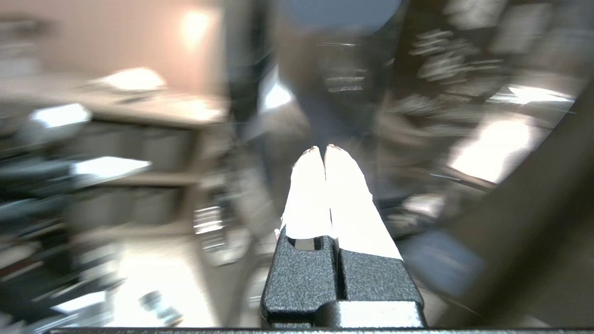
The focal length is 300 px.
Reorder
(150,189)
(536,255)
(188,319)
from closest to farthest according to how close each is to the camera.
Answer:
1. (536,255)
2. (188,319)
3. (150,189)

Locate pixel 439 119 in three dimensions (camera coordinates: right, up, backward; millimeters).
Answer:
(271, 90, -586)

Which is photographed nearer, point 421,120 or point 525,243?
point 525,243

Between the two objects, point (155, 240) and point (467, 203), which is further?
point (155, 240)

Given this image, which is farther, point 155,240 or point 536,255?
point 155,240

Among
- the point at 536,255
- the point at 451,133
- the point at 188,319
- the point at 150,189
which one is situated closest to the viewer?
the point at 536,255

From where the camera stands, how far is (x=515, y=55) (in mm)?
477

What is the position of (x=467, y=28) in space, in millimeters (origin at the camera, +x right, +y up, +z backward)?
(296, 243, -532)

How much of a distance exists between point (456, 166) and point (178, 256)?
5.661ft

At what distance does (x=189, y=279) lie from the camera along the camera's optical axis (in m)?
1.72

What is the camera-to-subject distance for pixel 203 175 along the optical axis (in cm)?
190.8

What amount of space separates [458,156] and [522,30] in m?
0.22

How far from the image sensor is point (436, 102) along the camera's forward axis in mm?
587

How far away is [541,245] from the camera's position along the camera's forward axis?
0.46 m

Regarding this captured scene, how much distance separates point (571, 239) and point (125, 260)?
191.0 cm

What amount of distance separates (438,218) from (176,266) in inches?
63.55

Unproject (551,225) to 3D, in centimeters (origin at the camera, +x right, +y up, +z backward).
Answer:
(37.7, -8.8, -45.0)

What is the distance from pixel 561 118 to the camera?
432 mm

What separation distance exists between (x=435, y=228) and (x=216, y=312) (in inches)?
54.11

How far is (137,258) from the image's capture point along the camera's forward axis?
1.73 metres

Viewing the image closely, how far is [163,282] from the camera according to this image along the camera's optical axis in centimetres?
164.3

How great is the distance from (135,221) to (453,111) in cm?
194.1

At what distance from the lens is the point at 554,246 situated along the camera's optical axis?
0.45 meters
